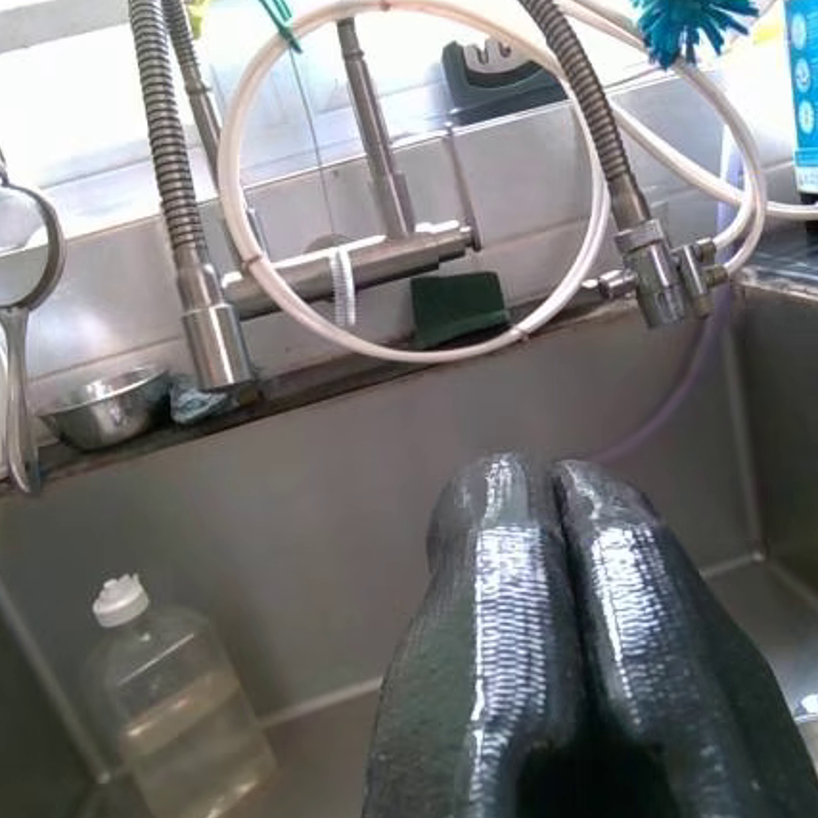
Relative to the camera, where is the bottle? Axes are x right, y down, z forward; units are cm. (-18.7, 19.3, 47.7)
